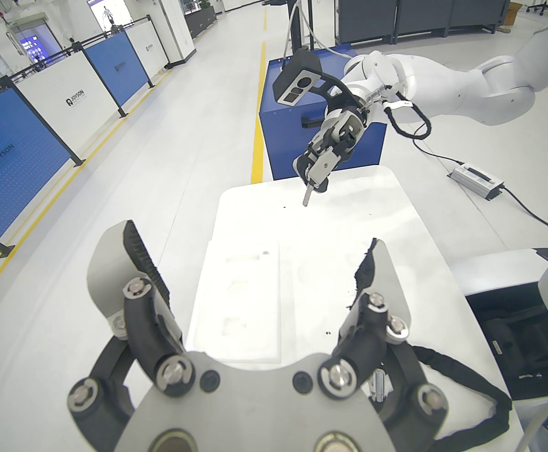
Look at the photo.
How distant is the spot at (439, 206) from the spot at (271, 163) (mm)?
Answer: 1135 mm.
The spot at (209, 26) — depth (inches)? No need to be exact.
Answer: 237 in.
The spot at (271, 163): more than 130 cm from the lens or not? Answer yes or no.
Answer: No.
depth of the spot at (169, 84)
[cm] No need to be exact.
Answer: 419 cm.
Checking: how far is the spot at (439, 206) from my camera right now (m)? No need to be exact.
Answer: 1.35 m.
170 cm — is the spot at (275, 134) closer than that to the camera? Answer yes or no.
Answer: Yes.
